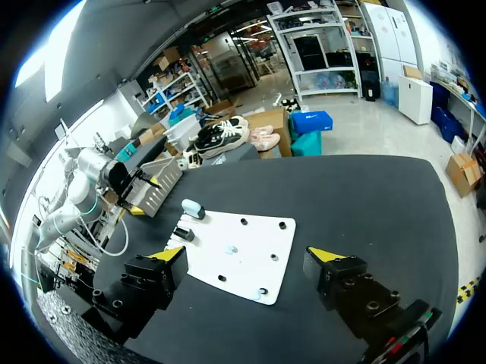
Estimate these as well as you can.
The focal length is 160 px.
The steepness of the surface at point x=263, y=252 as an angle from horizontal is 1°.
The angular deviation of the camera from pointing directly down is 51°.
